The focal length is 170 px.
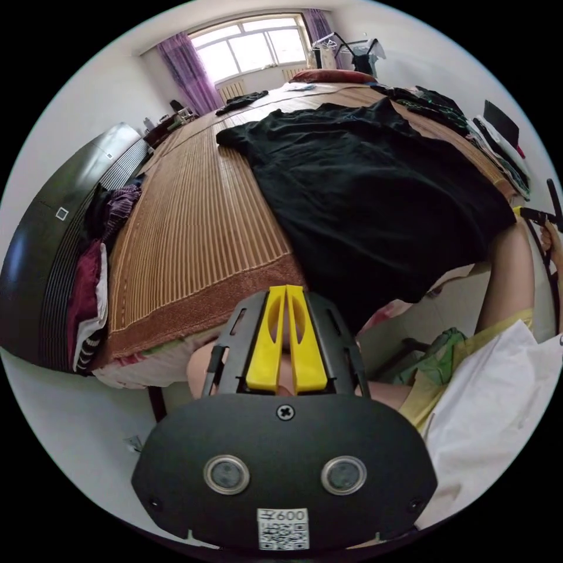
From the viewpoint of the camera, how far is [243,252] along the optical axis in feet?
0.822

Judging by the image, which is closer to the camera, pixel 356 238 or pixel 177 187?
pixel 356 238

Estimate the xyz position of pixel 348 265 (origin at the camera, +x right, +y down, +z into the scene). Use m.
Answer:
(0.085, -0.027, 0.206)

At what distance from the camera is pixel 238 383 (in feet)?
0.198

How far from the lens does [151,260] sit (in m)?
0.306

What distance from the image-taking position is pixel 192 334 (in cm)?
22.3

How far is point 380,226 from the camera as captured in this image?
8.14 inches

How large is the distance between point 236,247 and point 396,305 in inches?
11.75

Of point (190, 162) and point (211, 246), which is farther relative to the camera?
point (190, 162)

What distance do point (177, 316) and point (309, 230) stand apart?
24.6 cm

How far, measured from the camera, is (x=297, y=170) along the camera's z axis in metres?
0.283

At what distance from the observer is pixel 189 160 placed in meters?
0.471

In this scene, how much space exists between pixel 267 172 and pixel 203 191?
17.6 cm

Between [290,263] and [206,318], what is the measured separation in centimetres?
14.3

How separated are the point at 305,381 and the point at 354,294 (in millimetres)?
173

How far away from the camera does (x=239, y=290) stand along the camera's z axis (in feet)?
0.744

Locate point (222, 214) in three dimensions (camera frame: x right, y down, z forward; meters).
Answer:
(-0.121, -0.143, 0.297)

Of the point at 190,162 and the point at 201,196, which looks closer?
the point at 201,196

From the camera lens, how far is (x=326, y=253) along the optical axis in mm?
216

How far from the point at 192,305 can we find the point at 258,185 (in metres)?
0.263

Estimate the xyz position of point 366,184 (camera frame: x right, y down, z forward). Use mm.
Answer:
(138, -170, 224)

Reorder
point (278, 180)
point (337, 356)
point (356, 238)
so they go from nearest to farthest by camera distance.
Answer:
1. point (337, 356)
2. point (356, 238)
3. point (278, 180)

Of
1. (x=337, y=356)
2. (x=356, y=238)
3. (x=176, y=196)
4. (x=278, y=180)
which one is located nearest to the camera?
(x=337, y=356)
